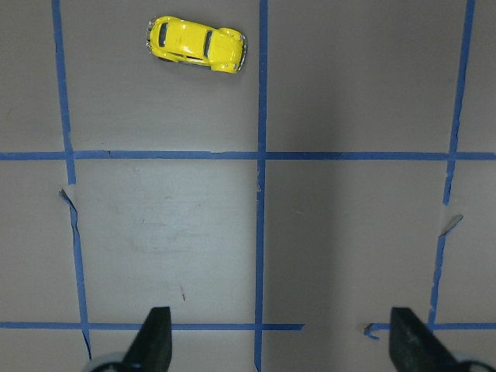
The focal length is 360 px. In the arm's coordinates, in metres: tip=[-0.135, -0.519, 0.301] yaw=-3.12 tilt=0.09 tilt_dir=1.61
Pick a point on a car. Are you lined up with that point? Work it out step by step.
Car: at (180, 40)
Spot straight below the gripper: (259, 186)
Error right in the image ≈ -0.088 m
Error up in the image ≈ 0.172 m
Image right, in the arm's axes = (cos(yaw), sin(yaw)) = (cos(-3.12), sin(-3.12)) = (-1.000, -0.022)
Image up, in the arm's axes = (-sin(yaw), cos(yaw)) = (0.022, -1.000)
Move = error right × image right + error up × image up = -0.088 × (-1.000, -0.022) + 0.172 × (0.022, -1.000) = (0.092, -0.170) m
Target = tip + move = (-0.135, -0.519) + (0.092, -0.170) = (-0.043, -0.689) m
Distance to move = √(0.092² + (-0.170)²) = 0.193 m
Lined up (within 0.02 m)? 0.193 ≥ 0.02, so no
